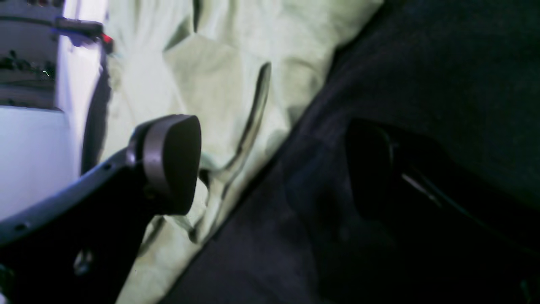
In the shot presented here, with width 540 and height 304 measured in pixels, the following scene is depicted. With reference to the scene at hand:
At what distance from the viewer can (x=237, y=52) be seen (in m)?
0.172

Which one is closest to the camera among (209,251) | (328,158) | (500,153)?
(500,153)

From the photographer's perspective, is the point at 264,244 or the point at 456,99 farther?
the point at 264,244

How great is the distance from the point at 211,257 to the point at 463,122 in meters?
0.198

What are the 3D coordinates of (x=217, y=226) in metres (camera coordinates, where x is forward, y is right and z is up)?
(0.194, -0.044, -0.062)

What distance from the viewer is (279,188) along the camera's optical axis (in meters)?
0.146

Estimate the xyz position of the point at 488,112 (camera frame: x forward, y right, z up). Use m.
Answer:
(0.078, 0.074, 0.014)

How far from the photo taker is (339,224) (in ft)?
0.333

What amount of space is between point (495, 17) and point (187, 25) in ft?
0.746

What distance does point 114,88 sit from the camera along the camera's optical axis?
0.389m

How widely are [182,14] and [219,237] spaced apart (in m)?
0.214

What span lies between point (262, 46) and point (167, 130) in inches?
4.24

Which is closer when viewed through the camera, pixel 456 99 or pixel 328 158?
pixel 456 99

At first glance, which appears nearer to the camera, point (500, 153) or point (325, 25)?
point (500, 153)

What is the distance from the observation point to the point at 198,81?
211 millimetres

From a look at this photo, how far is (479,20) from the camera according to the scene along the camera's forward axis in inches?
3.10

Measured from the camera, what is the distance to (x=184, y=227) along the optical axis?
0.229 meters

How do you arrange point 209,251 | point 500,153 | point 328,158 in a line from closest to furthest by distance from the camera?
point 500,153 < point 328,158 < point 209,251

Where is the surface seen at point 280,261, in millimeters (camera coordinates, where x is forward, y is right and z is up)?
(146, 6, -69)

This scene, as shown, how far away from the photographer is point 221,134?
18.2 cm

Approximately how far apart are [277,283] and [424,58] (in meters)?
0.145

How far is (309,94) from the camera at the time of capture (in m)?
0.129

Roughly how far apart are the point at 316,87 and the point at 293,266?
4.14 inches
